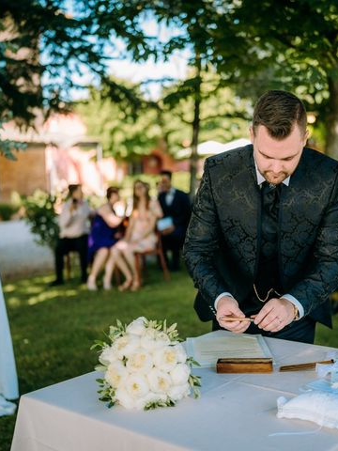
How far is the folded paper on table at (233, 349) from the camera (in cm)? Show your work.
Edges: (186, 353), (266, 342)
Real span ≈ 35.7 cm
Apparent span = √((266 − 186)² + (353 − 342)²) = 81 px
Focal length ≈ 610 px
Depth = focal length × real span ÷ apparent span = 610 × 35.7 ÷ 81 = 268.9 cm
